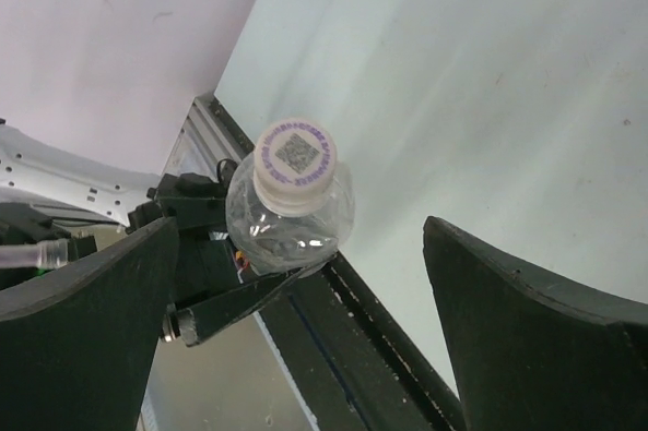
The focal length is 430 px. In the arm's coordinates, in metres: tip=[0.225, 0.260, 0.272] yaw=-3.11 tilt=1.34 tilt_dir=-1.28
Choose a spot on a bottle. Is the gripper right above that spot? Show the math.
Bottle: pixel (290, 202)
Spot straight below the gripper: (564, 275)
Gap right in the image ≈ -0.009 m
Gap up in the image ≈ 0.010 m
Image right, in the arm's axes = (cos(yaw), sin(yaw)) = (cos(-3.11), sin(-3.11)) = (-1.000, -0.032)
Image up, in the arm's axes = (-sin(yaw), cos(yaw)) = (0.032, -1.000)
Move = gap right * image right + gap up * image up = -0.009 * (-1.000, -0.032) + 0.010 * (0.032, -1.000) = (0.009, -0.010) m
New position = tip + move = (0.225, 0.260) + (0.009, -0.010) = (0.234, 0.250) m
Length of the move = sqrt(0.009^2 + (-0.010)^2) = 0.013 m
Lined up (within 0.02 m)? 0.013 < 0.02, so yes
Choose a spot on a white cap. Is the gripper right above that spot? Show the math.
White cap: pixel (294, 152)
Spot straight below the gripper: (564, 275)
Gap right in the image ≈ 0.003 m
Gap up in the image ≈ 0.025 m
Image right, in the arm's axes = (cos(yaw), sin(yaw)) = (cos(-3.11), sin(-3.11)) = (-1.000, -0.032)
Image up, in the arm's axes = (-sin(yaw), cos(yaw)) = (0.032, -1.000)
Move = gap right * image right + gap up * image up = 0.003 * (-1.000, -0.032) + 0.025 * (0.032, -1.000) = (-0.002, -0.025) m
New position = tip + move = (0.225, 0.260) + (-0.002, -0.025) = (0.223, 0.235) m
Length of the move = sqrt((-0.002)^2 + (-0.025)^2) = 0.025 m
Lined up (within 0.02 m)? 0.025 >= 0.02, so no
